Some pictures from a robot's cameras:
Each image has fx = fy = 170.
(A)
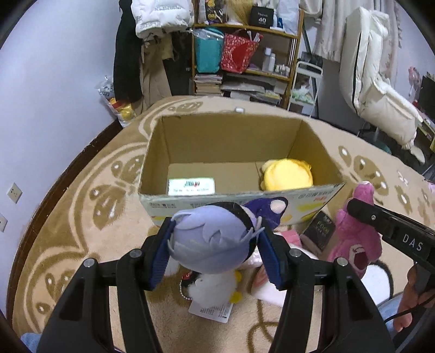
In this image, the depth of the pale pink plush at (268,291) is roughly 16.3 cm.
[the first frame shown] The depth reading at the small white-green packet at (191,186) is 20.4 cm.
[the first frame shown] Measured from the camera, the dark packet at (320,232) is 21.0 cm away.
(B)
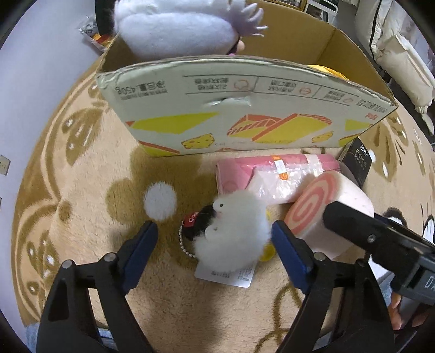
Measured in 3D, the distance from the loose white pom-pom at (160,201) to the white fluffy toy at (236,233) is 8.4 cm.
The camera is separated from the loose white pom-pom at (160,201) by 15.4 cm.
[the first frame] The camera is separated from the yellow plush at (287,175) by 26.3 cm.
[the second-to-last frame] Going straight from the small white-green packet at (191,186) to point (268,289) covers 16.1 cm.
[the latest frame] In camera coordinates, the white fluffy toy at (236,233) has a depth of 10.6 cm.
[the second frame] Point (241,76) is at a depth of 7.4 cm.
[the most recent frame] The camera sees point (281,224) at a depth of 10.3 cm.
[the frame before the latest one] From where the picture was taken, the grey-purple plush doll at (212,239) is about 9.2 cm away.
